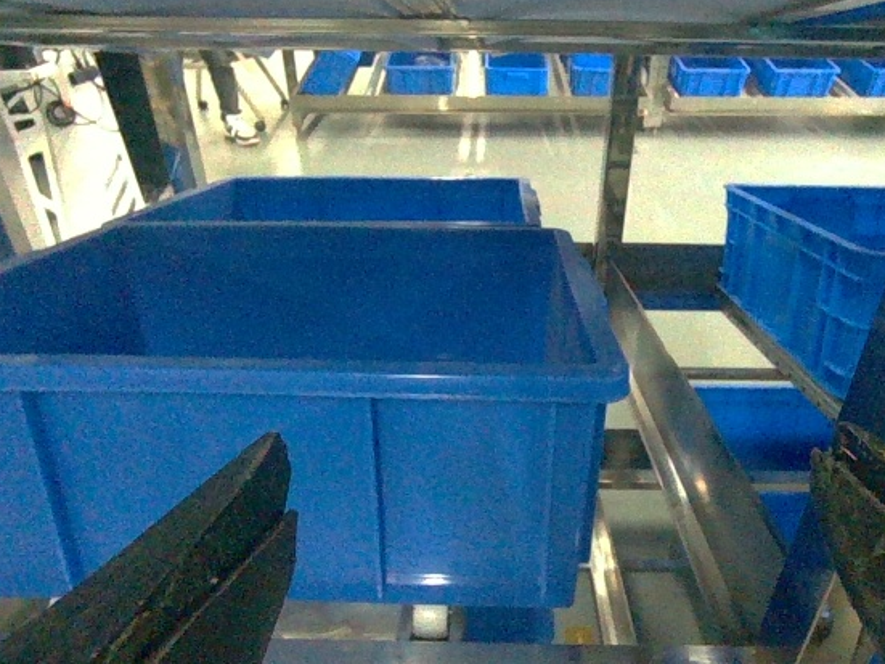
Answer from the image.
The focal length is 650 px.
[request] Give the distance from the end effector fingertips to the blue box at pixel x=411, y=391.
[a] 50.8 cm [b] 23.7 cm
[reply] [b] 23.7 cm
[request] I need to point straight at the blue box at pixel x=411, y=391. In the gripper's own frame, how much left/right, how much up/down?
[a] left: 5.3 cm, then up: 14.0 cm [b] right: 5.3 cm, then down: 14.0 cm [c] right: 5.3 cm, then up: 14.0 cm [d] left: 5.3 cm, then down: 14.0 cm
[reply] [d] left: 5.3 cm, then down: 14.0 cm
